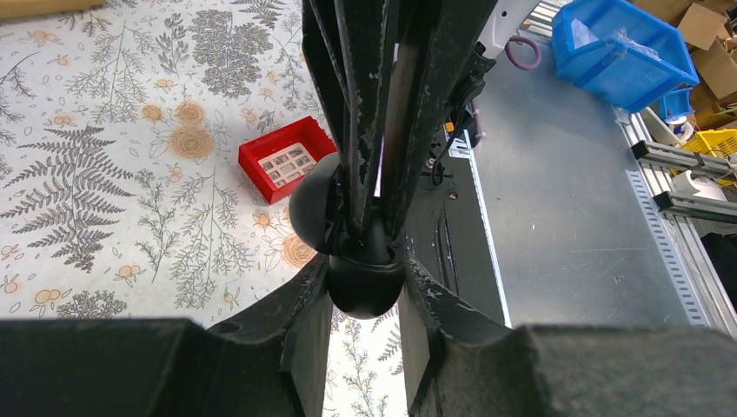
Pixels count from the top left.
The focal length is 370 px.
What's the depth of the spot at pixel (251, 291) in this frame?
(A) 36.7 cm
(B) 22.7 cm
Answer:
A
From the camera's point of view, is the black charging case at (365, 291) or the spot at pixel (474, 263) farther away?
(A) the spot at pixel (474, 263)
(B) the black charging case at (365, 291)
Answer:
A
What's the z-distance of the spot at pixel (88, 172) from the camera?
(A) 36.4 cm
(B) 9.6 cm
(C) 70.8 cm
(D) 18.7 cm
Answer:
A
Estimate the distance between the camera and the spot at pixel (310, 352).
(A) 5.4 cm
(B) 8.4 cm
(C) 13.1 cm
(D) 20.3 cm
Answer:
B
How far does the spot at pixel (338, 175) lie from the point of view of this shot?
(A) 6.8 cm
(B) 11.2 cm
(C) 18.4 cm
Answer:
B
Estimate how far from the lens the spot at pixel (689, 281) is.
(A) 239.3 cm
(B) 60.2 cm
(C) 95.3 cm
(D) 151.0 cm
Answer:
B
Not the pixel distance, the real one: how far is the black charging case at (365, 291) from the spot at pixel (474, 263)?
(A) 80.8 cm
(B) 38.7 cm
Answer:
B
